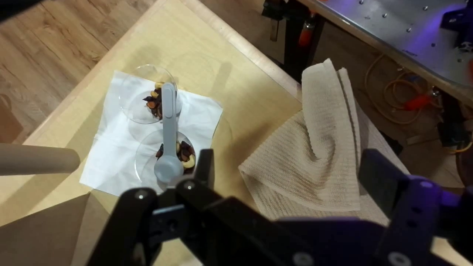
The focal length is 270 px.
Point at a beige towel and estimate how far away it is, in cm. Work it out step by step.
Pixel: (299, 170)
Edge pixels: (260, 145), (383, 140)
Span in pixels = √((383 − 260)² + (145 − 140)²) = 123 px
True span ≈ 18.0 cm
Depth = focal length × true span / span in pixels = 270 × 18.0 / 123 = 39.5 cm
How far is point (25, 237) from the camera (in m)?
0.315
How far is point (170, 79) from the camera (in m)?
0.462
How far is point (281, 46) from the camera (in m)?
1.227
